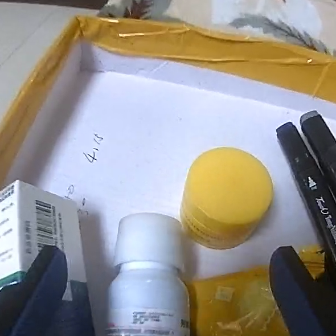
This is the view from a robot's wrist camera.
Question: Planning a pinch grasp on the yellow jar at <227, 196>: how wide is it? Reply in plain English.
Answer: The real-world width of the yellow jar at <227, 196> is close to 0.039m.

Question: Which one is closer to the lens, the yellow jar at <227, 196> or the tray at <115, 40>, in this image? Reply in plain English.
Answer: From the camera's viewpoint, the closer of the yellow jar at <227, 196> and the tray at <115, 40> is the yellow jar.

